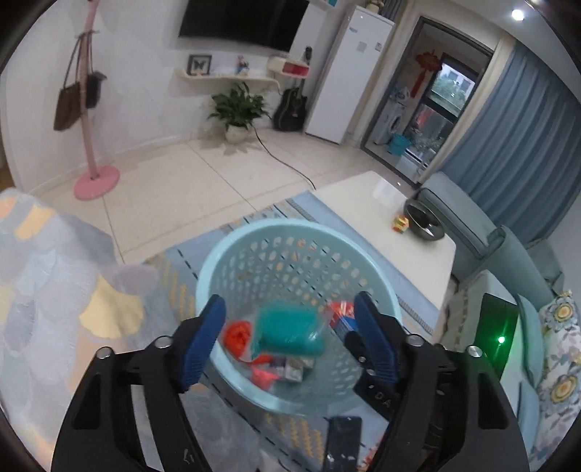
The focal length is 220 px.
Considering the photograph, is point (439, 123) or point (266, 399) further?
point (439, 123)

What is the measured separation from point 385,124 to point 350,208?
2.910 meters

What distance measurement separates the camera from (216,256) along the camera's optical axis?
0.250 m

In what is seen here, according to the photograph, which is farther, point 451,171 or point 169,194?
point 451,171

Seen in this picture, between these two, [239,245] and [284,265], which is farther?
[284,265]

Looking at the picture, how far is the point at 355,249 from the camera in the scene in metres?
0.332

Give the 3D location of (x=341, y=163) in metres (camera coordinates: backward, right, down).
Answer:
(-2.137, 0.515, -0.776)

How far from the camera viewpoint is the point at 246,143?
1805 mm

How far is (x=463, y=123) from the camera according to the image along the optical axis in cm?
153.9

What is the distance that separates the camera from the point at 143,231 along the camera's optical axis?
0.953 meters

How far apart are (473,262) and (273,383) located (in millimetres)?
1634

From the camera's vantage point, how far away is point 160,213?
106.0 cm

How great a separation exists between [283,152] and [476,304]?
6.201 feet

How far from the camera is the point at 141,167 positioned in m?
1.238

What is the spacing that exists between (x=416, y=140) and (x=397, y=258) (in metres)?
3.627

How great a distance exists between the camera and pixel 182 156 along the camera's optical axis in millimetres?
1441

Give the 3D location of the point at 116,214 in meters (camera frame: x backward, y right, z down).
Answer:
(-0.947, -0.952, -0.143)
